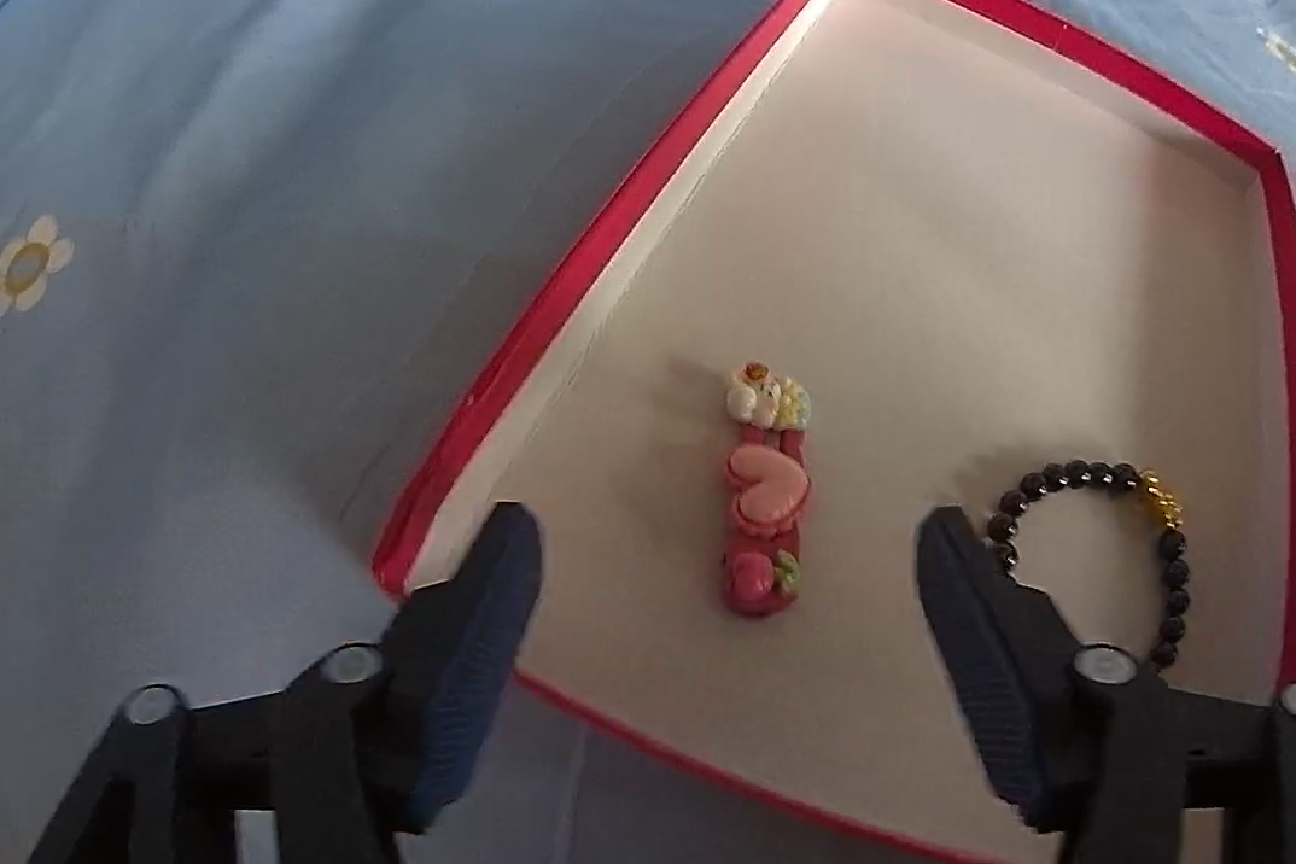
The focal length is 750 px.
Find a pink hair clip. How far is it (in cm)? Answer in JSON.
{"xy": [765, 471], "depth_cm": 15.7}
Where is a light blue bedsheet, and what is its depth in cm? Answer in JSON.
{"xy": [256, 122], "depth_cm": 22.9}
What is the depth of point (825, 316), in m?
0.20
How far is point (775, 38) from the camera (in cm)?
23.3
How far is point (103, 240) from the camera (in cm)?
19.6
